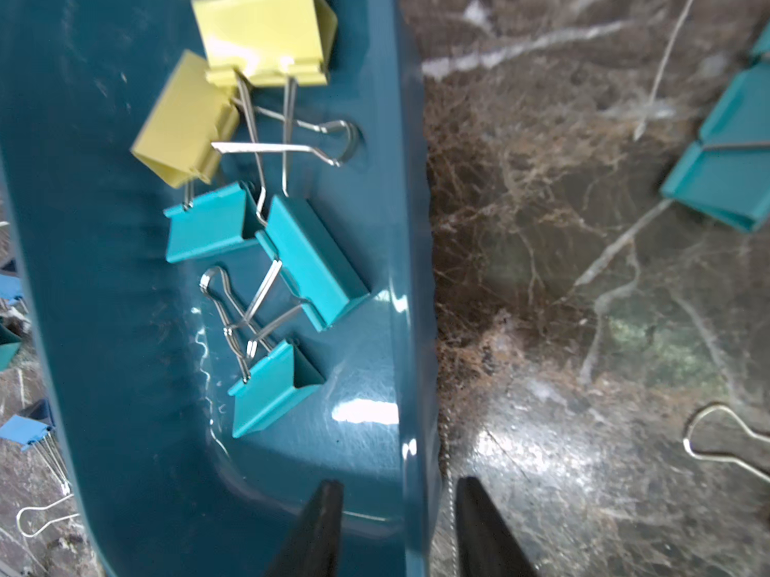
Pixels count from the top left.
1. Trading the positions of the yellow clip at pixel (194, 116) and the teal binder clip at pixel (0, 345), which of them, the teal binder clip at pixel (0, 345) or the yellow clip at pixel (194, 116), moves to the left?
the yellow clip
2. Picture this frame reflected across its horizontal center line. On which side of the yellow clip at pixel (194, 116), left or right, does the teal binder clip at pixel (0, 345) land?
left
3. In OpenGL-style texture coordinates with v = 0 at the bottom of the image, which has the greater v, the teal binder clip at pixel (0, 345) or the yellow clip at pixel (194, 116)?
the yellow clip
